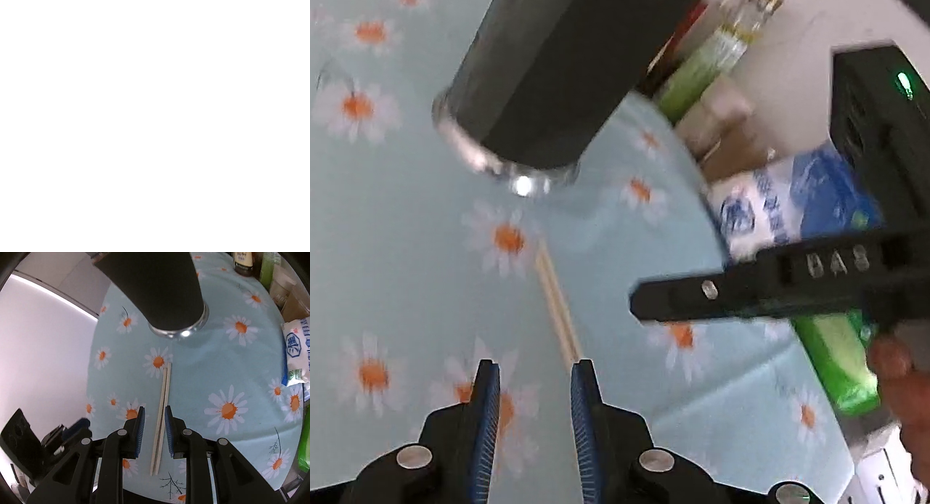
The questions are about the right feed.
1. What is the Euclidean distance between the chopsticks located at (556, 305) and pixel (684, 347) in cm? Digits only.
10.1
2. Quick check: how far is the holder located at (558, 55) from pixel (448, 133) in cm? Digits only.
9.6
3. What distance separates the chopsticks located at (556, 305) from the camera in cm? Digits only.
25.0
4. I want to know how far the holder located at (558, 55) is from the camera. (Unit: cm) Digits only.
22.9
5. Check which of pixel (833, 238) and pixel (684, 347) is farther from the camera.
pixel (684, 347)
